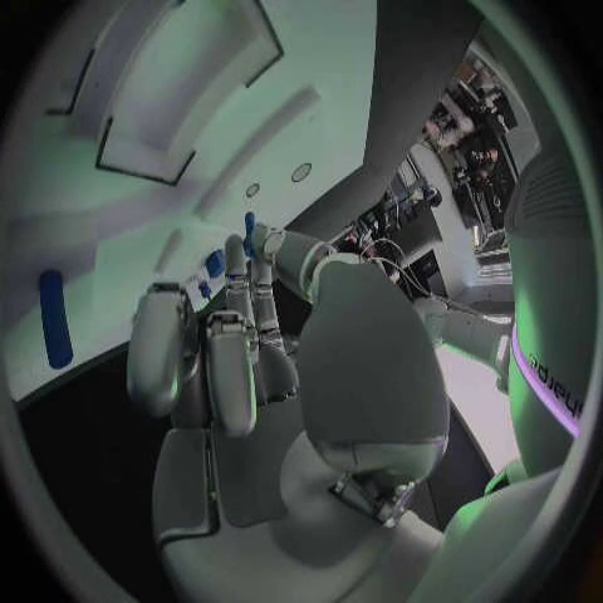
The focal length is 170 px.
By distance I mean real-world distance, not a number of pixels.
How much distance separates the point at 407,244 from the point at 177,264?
164.7cm

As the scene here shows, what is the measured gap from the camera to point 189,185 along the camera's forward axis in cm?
8.7

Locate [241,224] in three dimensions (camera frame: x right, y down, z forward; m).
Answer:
(-0.059, -0.066, 0.168)

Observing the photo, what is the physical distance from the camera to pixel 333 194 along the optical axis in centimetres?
26.2

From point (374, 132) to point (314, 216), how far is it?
0.17m

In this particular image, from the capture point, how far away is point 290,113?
0.278ft

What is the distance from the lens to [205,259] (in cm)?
18.0

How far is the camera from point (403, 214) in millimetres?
1234

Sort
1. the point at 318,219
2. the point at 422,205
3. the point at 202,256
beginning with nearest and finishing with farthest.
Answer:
the point at 202,256, the point at 318,219, the point at 422,205

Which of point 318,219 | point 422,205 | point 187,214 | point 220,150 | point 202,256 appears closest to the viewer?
point 220,150

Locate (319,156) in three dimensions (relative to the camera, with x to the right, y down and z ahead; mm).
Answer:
(23, -116, 145)

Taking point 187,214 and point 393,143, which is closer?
point 187,214

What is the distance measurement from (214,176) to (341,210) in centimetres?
34.6

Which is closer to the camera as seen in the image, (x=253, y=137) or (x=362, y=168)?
(x=253, y=137)

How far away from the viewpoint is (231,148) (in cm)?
8.4

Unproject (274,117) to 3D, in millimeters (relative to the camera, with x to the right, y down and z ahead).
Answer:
(-14, -91, 81)

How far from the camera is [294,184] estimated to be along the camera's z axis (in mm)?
162

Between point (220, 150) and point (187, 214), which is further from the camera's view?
point (187, 214)

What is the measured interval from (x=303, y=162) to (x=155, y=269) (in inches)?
6.46

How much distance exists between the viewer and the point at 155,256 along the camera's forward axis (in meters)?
0.12

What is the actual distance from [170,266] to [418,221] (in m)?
1.71

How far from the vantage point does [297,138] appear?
0.355 ft

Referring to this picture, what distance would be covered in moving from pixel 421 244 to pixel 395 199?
0.43 meters
